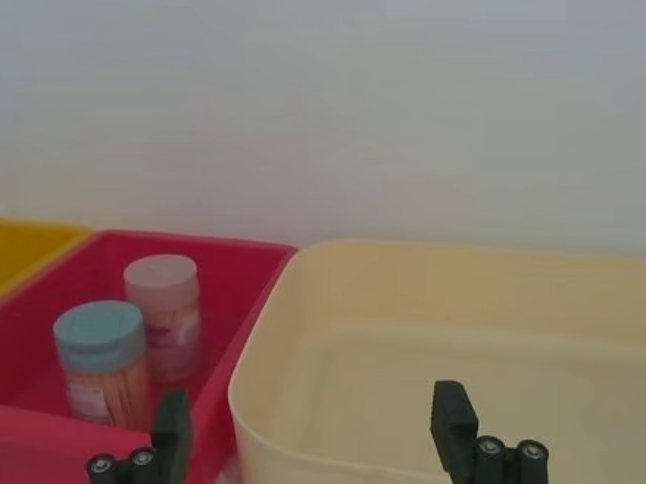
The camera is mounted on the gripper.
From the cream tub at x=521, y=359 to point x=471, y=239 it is 12.4 centimeters.
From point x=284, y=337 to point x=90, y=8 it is 33.5 centimeters.
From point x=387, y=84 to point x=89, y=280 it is 29.5 centimeters.
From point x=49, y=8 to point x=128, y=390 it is 36.4 centimeters.
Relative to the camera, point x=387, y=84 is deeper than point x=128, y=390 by 16.4 centimeters.
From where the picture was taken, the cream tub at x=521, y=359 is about 45.0 centimeters away.
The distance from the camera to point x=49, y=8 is 50.3 centimeters.
